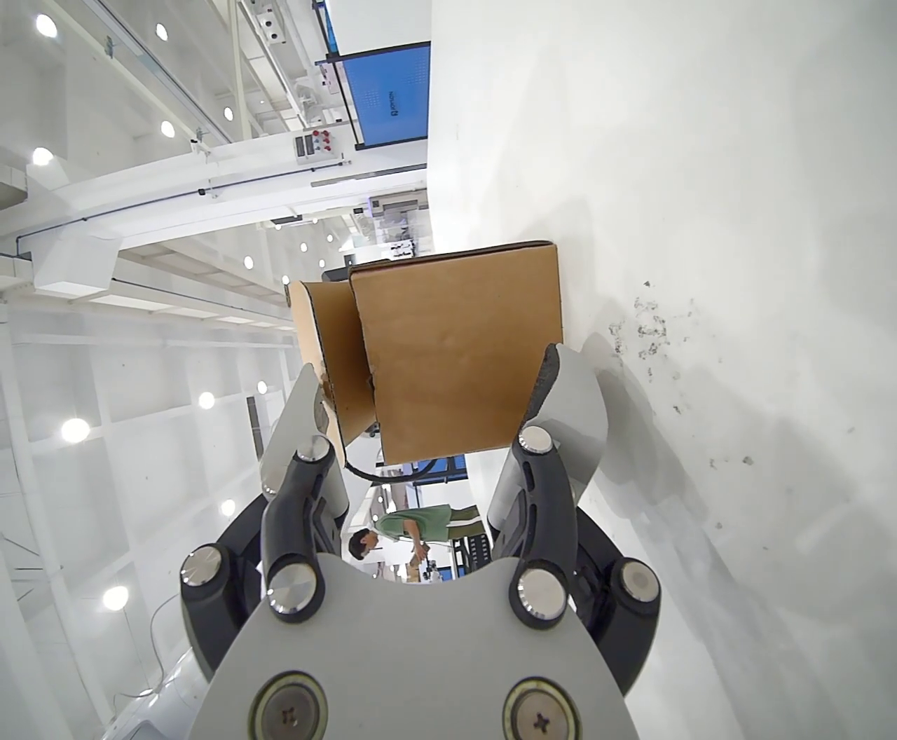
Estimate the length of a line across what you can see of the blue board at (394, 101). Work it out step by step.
True size ≈ 70.3 cm
Edges: (385, 51), (401, 141)
Size in pixels = sqrt((401 - 385)^2 + (141 - 51)^2) = 91 px
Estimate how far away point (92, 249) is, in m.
2.857
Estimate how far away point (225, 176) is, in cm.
288.3
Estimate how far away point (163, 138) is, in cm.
345.1
